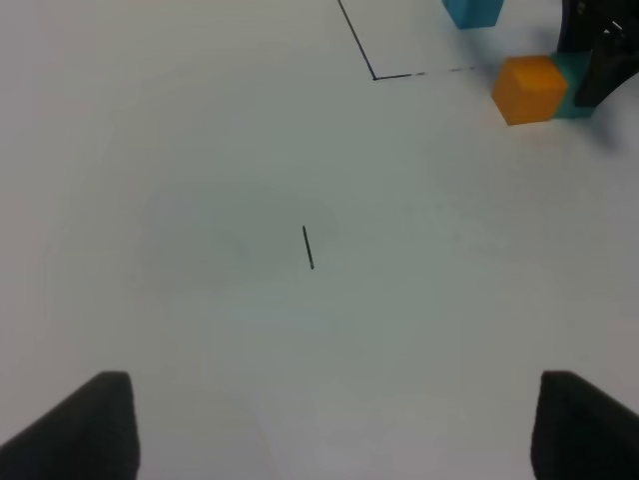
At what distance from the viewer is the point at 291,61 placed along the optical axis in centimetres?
55.1

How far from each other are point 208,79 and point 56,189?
0.530 feet

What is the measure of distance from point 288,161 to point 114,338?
0.188 m

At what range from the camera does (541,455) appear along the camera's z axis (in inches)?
4.51

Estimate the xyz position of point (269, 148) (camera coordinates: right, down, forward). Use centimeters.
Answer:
(-4.0, -7.1, 48.8)

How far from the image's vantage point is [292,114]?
51.2cm

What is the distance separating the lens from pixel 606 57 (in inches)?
17.73

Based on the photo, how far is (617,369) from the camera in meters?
0.395

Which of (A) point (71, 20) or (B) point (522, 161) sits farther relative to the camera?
(A) point (71, 20)

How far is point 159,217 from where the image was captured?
44.2 centimetres

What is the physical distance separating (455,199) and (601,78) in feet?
0.467

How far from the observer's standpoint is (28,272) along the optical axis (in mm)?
409

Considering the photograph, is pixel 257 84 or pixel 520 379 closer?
pixel 520 379

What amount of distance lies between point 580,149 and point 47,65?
457mm

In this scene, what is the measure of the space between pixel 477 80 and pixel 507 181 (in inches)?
4.68

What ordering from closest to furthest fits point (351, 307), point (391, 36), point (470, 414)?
point (470, 414) → point (351, 307) → point (391, 36)

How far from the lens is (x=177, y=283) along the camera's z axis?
0.411m

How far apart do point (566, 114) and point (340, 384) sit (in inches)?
12.33

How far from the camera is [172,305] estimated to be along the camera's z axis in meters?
0.402

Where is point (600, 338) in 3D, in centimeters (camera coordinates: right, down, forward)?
(18.8, 6.8, 40.8)

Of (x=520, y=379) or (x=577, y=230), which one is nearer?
(x=520, y=379)

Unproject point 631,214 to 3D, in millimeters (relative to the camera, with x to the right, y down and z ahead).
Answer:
(241, -17, 472)

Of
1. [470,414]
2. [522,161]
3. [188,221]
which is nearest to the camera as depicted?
[470,414]
